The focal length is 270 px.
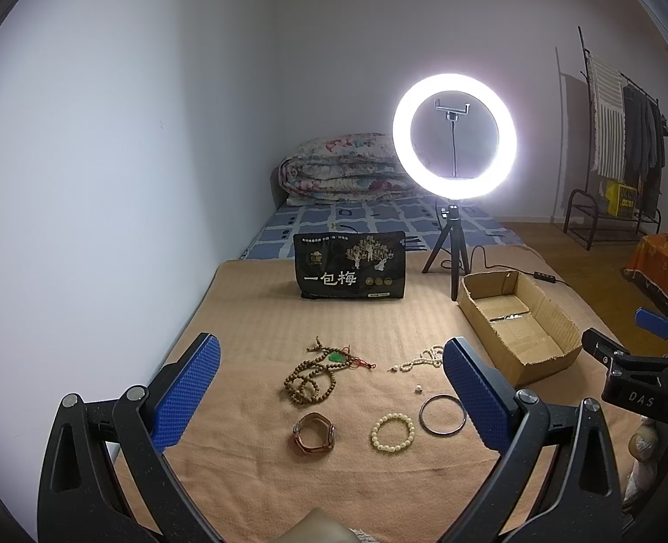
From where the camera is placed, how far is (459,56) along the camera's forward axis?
121.0 cm

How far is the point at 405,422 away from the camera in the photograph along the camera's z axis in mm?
326

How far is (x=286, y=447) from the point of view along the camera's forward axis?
0.304m

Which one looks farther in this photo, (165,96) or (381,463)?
(165,96)

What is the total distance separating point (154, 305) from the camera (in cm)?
44.7

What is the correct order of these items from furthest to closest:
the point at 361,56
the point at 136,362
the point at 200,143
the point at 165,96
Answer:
the point at 361,56, the point at 200,143, the point at 165,96, the point at 136,362

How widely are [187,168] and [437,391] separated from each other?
2.292ft

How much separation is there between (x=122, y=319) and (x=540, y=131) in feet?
8.215

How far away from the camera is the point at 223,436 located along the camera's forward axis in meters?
0.314

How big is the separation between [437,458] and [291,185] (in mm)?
1221

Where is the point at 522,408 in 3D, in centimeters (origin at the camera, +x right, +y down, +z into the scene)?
(5.8, 4.3, 6.0)

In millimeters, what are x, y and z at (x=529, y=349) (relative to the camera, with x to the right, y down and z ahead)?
(357, 146, 384)

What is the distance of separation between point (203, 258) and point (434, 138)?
61.9 centimetres

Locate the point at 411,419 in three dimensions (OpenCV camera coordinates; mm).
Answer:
(110, 209, 328)

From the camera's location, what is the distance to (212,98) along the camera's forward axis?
621mm

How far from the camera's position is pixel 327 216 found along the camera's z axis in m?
1.139

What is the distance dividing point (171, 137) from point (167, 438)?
62.6cm

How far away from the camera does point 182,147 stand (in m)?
0.524

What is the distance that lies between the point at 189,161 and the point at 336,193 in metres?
0.814

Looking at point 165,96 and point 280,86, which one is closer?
point 165,96

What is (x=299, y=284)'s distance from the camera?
596mm

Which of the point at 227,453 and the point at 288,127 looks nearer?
the point at 227,453

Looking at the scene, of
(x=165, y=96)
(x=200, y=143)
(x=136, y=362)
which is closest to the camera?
(x=136, y=362)
